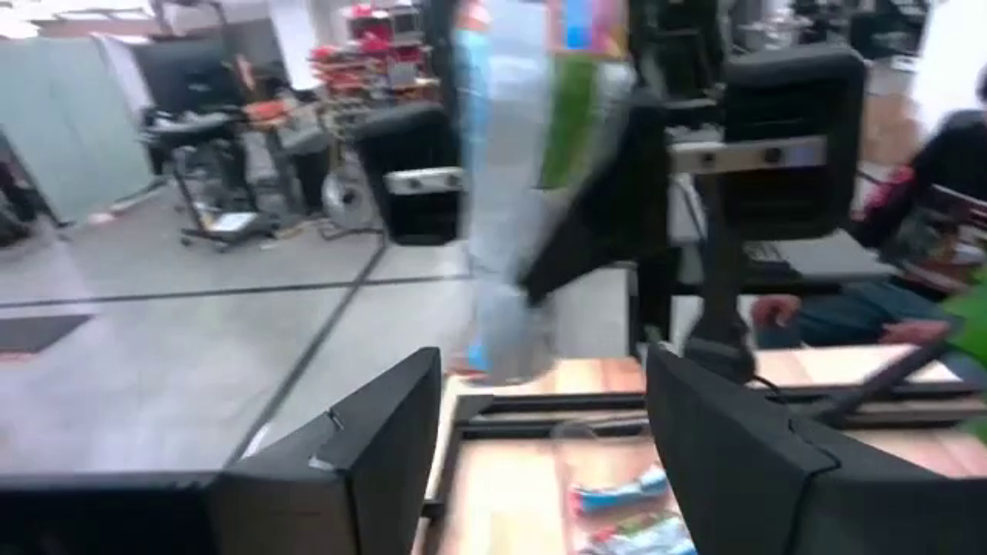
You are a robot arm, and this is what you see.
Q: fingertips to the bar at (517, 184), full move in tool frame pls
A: 0.006 metres left, 0.038 metres up, 0.017 metres forward
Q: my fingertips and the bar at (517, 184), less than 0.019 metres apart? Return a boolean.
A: false
